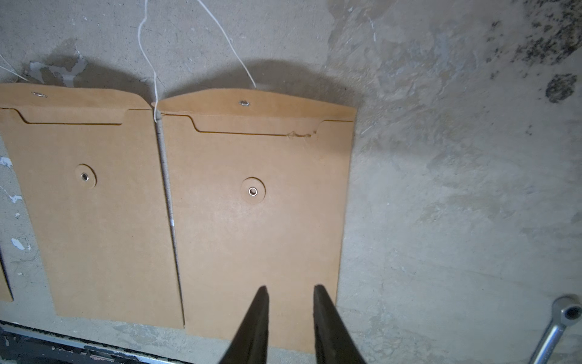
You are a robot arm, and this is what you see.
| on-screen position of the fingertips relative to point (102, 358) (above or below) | Above. |
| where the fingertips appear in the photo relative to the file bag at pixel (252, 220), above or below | Below. |
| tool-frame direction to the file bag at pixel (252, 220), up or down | Down. |
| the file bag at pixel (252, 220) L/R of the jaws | Left. |
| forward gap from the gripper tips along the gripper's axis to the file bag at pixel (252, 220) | 10.3 cm. |
